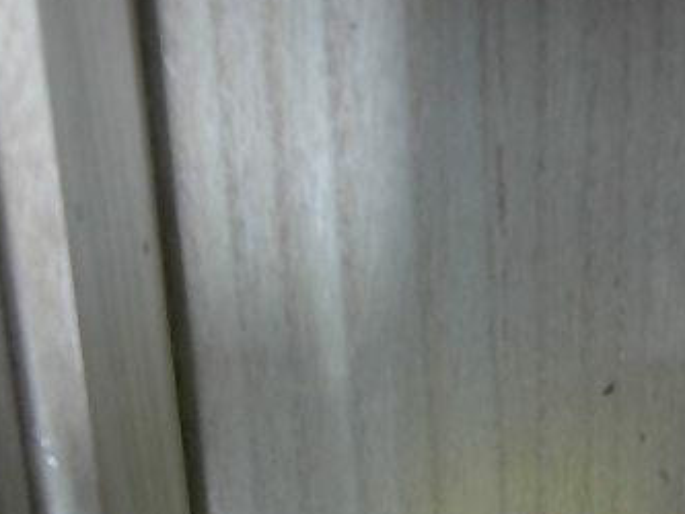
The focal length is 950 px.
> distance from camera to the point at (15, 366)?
12.4 cm.
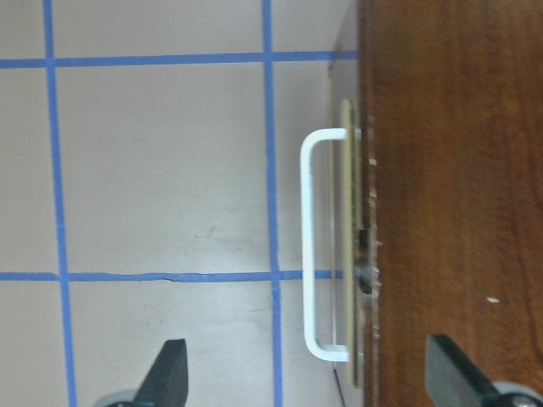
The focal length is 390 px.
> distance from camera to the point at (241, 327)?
45.1 cm.
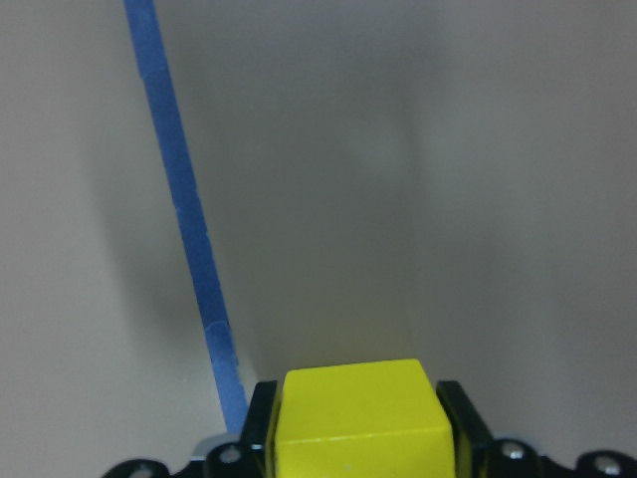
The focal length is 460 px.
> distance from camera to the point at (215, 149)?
16.7 cm.
